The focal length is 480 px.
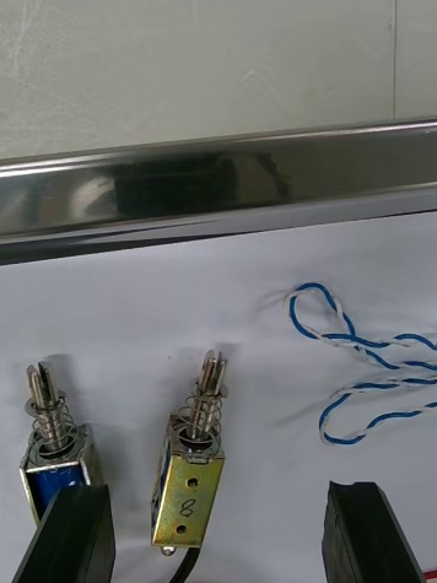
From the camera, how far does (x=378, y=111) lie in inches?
4.22

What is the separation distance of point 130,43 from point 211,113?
0.021 metres

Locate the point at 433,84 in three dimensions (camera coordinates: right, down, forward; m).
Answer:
(0.049, -0.047, 0.106)

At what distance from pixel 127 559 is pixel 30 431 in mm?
53

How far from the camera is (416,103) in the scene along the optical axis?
108mm

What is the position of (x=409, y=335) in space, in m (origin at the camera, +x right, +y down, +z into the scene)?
(0.051, 0.012, 0.128)

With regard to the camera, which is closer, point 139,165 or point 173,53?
point 139,165

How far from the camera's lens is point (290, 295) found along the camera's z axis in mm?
119

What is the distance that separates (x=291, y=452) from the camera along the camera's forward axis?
138 mm

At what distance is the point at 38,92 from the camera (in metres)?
0.097

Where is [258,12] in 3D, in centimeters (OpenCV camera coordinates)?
(0.8, -5.7, 9.6)

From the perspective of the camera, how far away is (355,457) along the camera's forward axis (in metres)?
0.142

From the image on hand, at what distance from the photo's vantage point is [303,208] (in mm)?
83

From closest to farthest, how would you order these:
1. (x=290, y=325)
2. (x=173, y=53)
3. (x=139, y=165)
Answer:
(x=139, y=165) → (x=173, y=53) → (x=290, y=325)

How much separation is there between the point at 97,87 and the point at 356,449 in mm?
117

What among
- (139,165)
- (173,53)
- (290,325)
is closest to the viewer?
(139,165)

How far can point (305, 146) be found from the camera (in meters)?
0.078

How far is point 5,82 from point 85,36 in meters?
0.019

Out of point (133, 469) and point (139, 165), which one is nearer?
point (139, 165)

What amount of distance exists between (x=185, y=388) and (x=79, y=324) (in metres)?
0.032

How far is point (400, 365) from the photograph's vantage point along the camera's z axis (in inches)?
5.18

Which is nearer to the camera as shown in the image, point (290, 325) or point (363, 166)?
point (363, 166)

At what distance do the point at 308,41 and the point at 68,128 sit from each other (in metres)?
0.054
